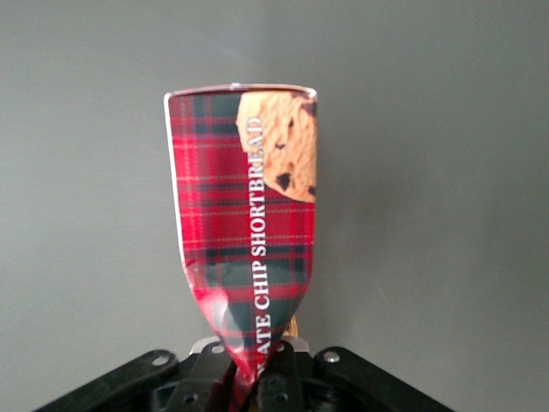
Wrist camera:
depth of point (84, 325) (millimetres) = 227
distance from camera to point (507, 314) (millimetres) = 262
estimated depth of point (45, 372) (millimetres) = 229
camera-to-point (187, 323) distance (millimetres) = 234
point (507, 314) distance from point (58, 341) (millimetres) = 335
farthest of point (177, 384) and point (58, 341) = point (58, 341)
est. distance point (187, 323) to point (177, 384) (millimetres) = 150
